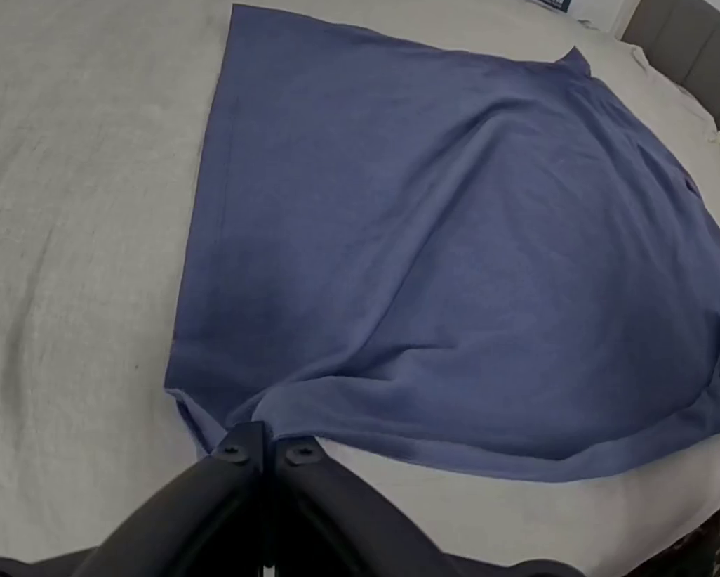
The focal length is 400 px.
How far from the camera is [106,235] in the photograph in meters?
0.196

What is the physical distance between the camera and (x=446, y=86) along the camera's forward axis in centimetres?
38.4

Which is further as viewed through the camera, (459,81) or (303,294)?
(459,81)

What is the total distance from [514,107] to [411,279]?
29.2 cm

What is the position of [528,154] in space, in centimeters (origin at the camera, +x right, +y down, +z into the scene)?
(16.9, -12.4, 35.7)

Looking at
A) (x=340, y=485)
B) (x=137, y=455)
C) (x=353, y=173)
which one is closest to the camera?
(x=340, y=485)

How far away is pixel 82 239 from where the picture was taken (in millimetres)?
190

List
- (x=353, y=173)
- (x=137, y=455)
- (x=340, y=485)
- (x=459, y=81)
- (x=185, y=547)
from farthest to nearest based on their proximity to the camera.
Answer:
(x=459, y=81) → (x=353, y=173) → (x=137, y=455) → (x=340, y=485) → (x=185, y=547)

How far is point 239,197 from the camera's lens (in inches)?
9.30

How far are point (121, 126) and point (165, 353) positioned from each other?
0.185 meters

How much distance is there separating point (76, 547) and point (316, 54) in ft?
1.403

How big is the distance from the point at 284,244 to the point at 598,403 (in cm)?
23.0

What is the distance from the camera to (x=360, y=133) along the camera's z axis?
0.302m

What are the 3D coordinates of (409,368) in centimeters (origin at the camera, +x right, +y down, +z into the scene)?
(2.7, 4.2, 20.7)

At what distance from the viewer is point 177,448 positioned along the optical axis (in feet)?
0.516

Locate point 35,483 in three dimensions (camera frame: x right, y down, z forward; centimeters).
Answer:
(-13.8, 9.5, 12.4)

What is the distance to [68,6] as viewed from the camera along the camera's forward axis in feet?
1.059

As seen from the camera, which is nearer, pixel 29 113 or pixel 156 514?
pixel 156 514

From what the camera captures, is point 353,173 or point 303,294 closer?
point 303,294

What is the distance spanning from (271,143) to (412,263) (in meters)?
0.132

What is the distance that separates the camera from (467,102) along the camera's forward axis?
37.6cm

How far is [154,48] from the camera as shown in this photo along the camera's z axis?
300mm

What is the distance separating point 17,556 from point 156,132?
0.921ft
